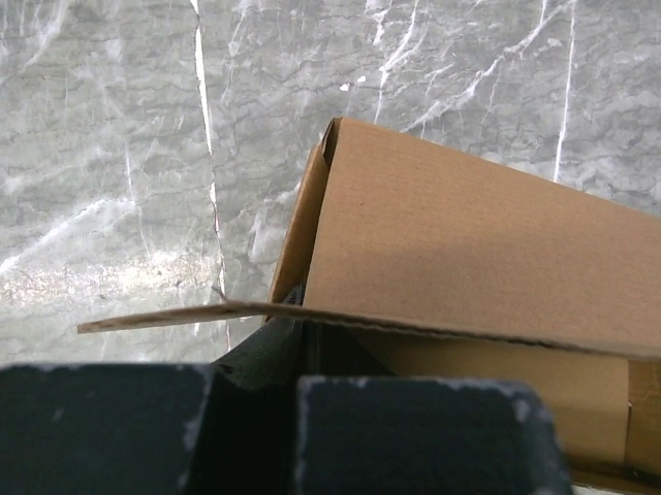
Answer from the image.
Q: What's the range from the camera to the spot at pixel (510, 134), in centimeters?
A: 21.9 centimeters
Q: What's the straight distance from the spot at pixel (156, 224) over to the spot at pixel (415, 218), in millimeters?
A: 114 millimeters
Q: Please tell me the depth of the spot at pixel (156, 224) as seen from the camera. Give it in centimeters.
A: 17.8 centimeters
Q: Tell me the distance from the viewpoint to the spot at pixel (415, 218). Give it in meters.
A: 0.135 meters
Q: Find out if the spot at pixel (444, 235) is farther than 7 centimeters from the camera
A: yes
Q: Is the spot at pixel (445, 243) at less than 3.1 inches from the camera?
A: no
